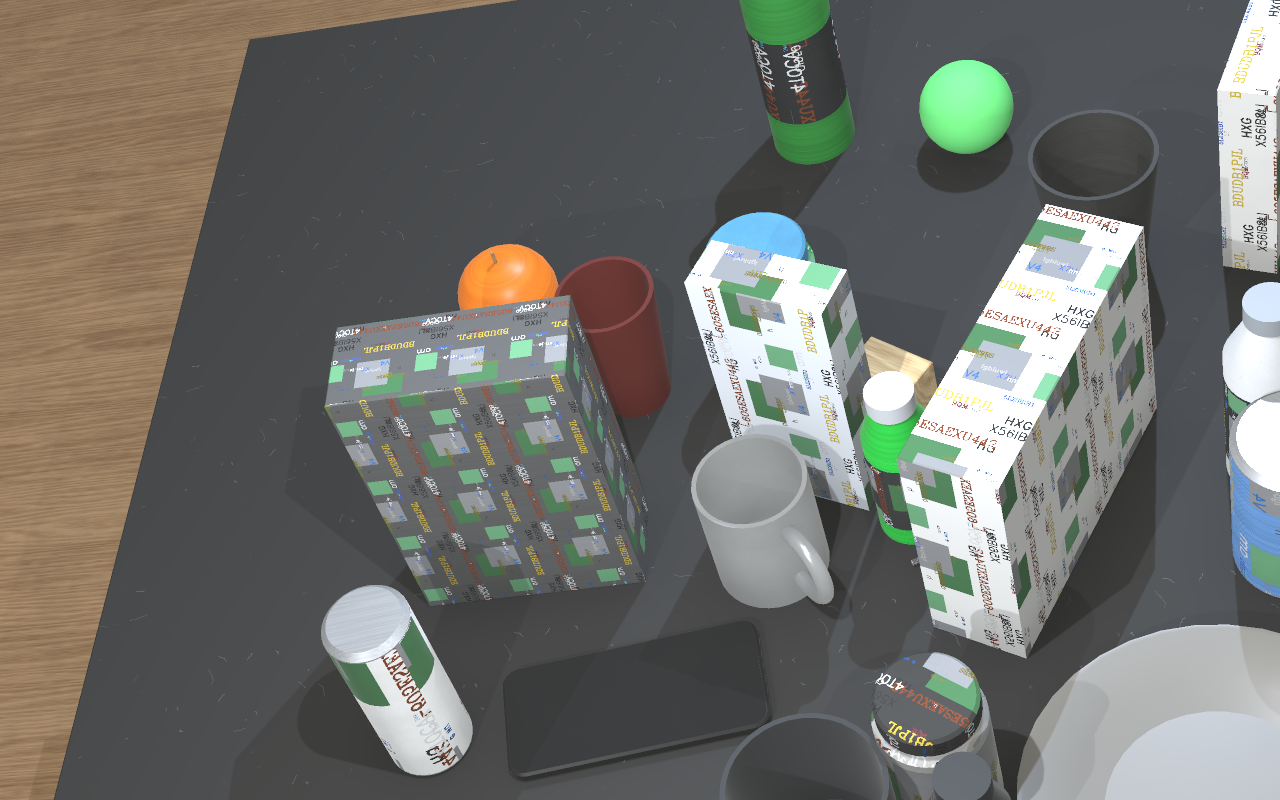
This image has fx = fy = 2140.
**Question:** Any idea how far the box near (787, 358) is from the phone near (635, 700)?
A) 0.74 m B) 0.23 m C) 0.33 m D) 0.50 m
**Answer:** B

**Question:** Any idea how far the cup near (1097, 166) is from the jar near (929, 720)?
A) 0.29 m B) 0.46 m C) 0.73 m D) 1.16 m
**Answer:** B

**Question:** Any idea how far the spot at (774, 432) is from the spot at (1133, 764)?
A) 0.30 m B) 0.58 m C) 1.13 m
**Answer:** A

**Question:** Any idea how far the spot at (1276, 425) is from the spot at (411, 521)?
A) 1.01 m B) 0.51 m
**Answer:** B

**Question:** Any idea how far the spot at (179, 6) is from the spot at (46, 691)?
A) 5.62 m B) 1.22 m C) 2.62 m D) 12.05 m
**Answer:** B

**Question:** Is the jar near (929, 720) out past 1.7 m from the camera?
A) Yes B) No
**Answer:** B

